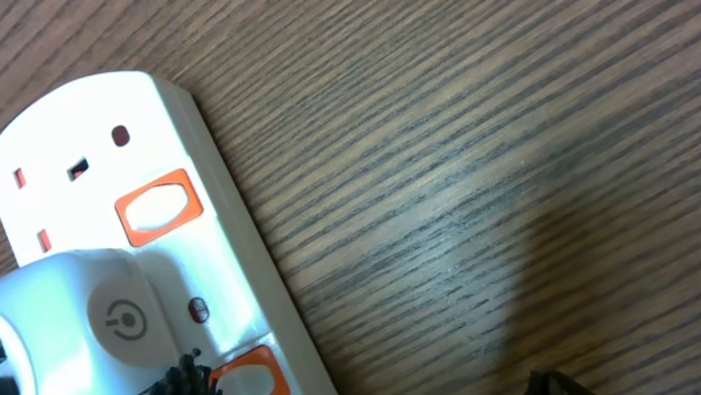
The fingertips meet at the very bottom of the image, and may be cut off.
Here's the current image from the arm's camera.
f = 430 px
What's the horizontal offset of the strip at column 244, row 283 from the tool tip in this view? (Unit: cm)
3.5 cm left
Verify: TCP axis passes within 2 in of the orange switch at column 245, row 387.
yes
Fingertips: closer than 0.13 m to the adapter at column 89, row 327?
yes
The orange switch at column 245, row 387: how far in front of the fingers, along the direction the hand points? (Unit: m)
0.011 m
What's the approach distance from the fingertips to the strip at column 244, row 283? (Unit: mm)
26 mm
